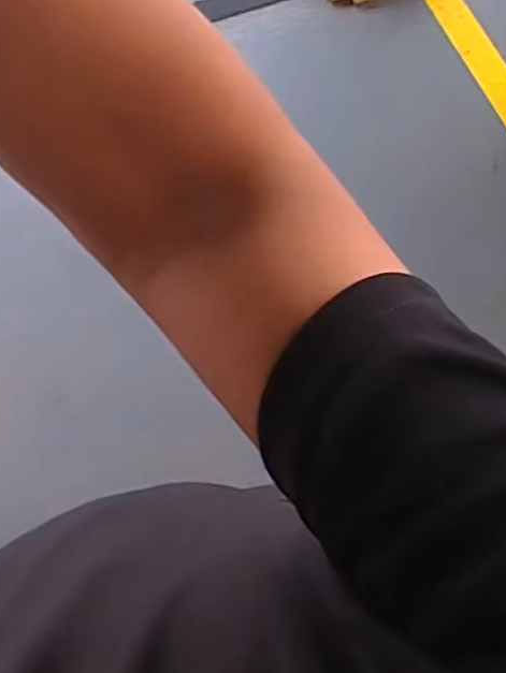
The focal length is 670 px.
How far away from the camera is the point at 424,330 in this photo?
0.210 m

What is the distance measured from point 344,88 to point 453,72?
1.024 ft

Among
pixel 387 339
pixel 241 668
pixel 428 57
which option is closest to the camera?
pixel 387 339

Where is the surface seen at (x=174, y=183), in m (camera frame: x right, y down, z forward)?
(-0.027, -0.054, 0.228)

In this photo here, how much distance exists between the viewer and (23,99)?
0.226 m

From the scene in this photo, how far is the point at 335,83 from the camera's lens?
1.830 m

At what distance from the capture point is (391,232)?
6.030 feet

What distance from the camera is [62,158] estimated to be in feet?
0.777

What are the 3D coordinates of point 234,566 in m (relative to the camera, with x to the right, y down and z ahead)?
(-0.005, 0.084, 0.286)

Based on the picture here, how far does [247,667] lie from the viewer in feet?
0.742

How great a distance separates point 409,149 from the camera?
5.771 feet

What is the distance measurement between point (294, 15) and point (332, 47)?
153 mm

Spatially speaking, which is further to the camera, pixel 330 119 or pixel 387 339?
pixel 330 119

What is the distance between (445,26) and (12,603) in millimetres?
1857

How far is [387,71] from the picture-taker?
1785 millimetres

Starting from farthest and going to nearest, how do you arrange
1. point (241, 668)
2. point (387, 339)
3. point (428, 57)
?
point (428, 57) → point (241, 668) → point (387, 339)

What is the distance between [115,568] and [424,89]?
65.78 inches

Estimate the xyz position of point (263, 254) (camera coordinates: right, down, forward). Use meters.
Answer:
(0.004, -0.028, 0.219)

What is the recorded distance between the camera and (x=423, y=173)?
174.4 cm

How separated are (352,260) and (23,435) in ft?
4.814

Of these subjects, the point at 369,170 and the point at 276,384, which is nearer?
the point at 276,384

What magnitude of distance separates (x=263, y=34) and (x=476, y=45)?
0.612 meters
